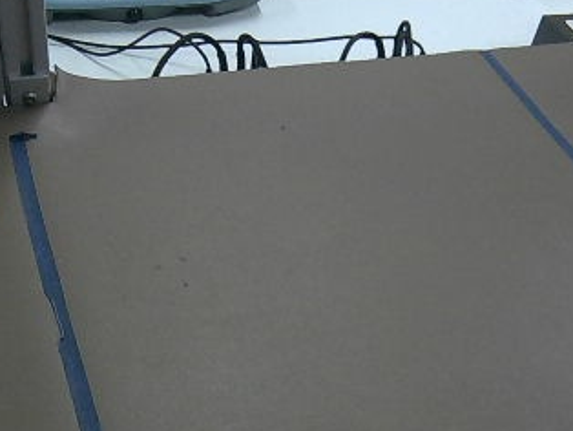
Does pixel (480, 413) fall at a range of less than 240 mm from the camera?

Nope.

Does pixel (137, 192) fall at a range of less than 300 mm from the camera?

Nope.

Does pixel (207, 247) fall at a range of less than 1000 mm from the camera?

Yep.

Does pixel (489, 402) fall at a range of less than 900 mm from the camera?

Yep.

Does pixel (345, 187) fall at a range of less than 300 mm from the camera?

Nope.

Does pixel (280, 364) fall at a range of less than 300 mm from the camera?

Nope.

